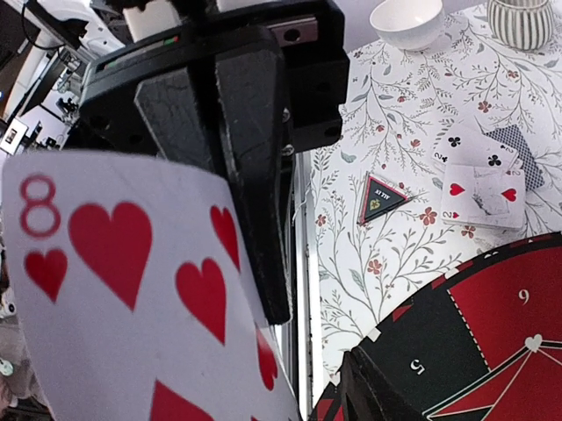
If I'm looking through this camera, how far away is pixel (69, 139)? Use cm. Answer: 280.2
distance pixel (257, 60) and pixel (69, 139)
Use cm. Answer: 374.2
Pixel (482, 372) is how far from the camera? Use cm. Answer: 19.0
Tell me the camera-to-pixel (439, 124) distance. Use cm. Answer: 32.2
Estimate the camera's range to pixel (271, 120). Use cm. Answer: 7.8
